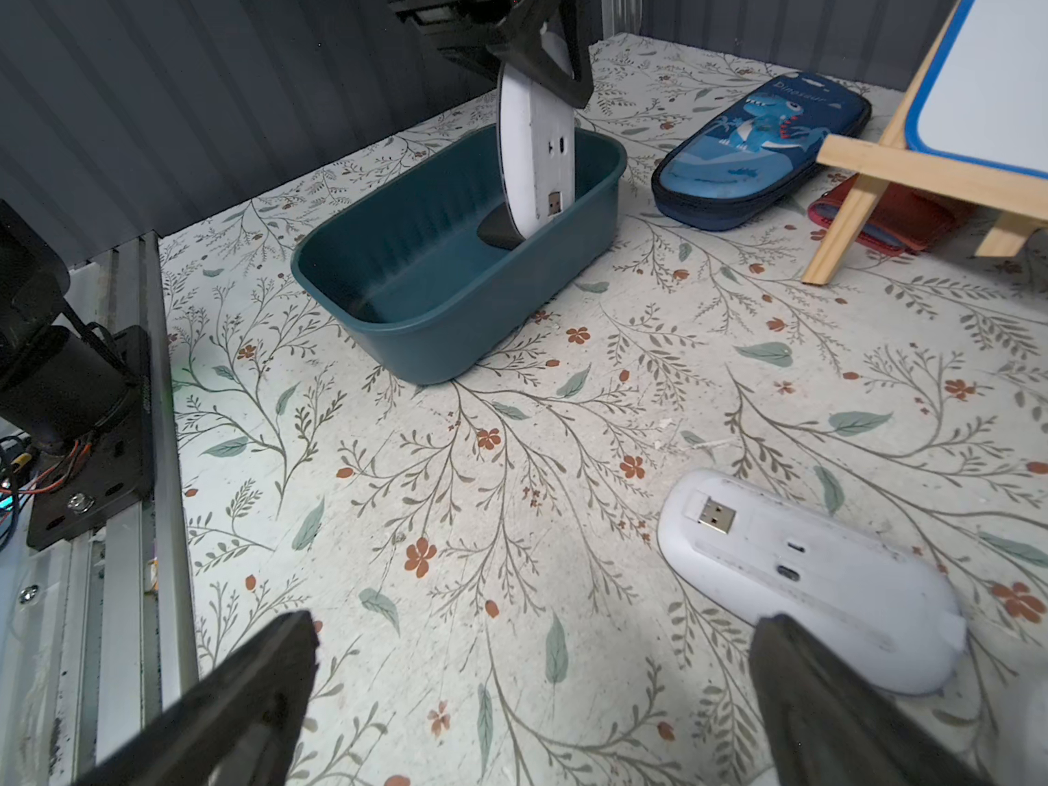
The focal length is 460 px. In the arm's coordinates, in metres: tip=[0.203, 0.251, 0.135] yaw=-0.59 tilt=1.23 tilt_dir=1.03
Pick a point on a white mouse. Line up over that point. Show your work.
White mouse: pixel (770, 558)
Going straight down, the gripper lands at: (586, 739)
Error right in the image ≈ 0.081 m
Error up in the image ≈ 0.051 m
Image right, in the arm's axes = (cos(yaw), sin(yaw)) = (cos(-0.59), sin(-0.59)) = (0.831, -0.556)
Image up, in the arm's axes = (-sin(yaw), cos(yaw)) = (0.556, 0.831)
Move = error right × image right + error up × image up = 0.081 × (0.831, -0.556) + 0.051 × (0.556, 0.831) = (0.096, -0.003) m
Target = tip + move = (0.203, 0.251) + (0.096, -0.003) = (0.299, 0.248) m
Length of the move = √(0.096² + (-0.003)²) = 0.096 m
Lined up to begin with (within 0.02 m)? 0.096 ≥ 0.02, so no
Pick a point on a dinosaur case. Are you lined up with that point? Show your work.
Dinosaur case: pixel (743, 162)
Going straight down, the gripper lands at: (586, 739)
Error right in the image ≈ 0.150 m
Error up in the image ≈ 0.336 m
Image right, in the arm's axes = (cos(yaw), sin(yaw)) = (cos(-0.59), sin(-0.59)) = (0.831, -0.556)
Image up, in the arm's axes = (-sin(yaw), cos(yaw)) = (0.556, 0.831)
Move = error right × image right + error up × image up = 0.150 × (0.831, -0.556) + 0.336 × (0.556, 0.831) = (0.311, 0.196) m
Target = tip + move = (0.203, 0.251) + (0.311, 0.196) = (0.514, 0.447) m
Length of the move = √(0.311² + 0.196²) = 0.368 m
Lined up (within 0.02 m)? 0.368 ≥ 0.02, so no
